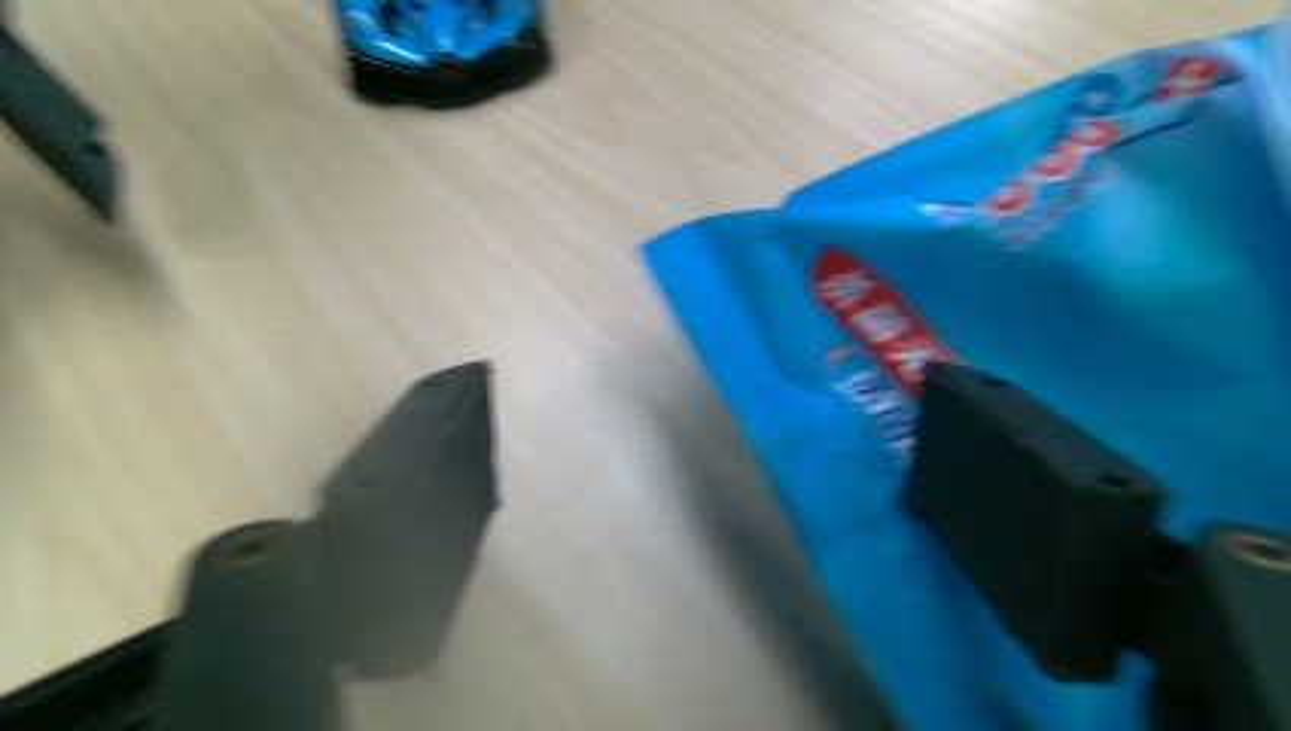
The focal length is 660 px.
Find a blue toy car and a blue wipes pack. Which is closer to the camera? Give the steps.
Blue toy car: pixel (443, 53), depth ≈ 20.0 cm
Blue wipes pack: pixel (1051, 248), depth ≈ 8.8 cm
Depths: 8.8 < 20.0
Closer to the camera: blue wipes pack
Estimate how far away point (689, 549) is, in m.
0.133
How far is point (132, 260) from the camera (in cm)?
17.9
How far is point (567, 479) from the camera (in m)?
0.141
